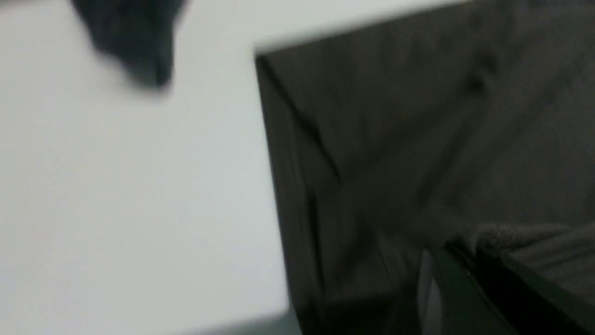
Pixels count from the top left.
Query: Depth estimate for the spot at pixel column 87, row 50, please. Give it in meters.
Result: about 0.278 meters
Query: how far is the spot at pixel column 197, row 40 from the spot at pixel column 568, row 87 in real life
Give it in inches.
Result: about 12.7 inches
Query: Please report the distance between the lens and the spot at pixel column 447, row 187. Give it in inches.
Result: about 12.7 inches
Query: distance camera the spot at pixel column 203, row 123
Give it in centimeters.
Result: about 28.8 centimeters
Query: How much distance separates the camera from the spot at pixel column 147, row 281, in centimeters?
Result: about 25.8 centimeters
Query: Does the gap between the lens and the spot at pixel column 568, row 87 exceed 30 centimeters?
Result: yep
